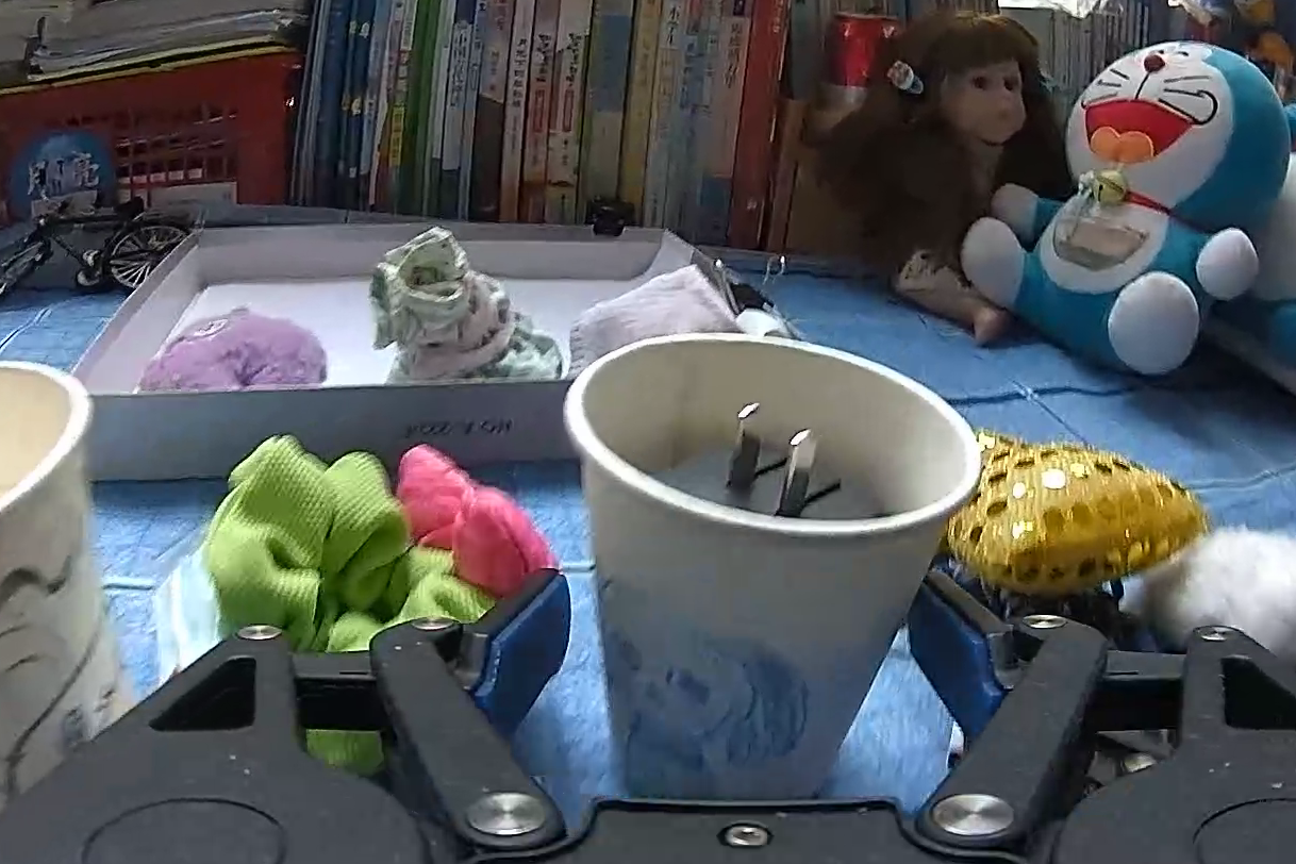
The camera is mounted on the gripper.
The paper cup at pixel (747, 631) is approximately 2 inches in width.
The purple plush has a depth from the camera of 10 inches.
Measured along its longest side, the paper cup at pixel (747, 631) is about 4 inches.
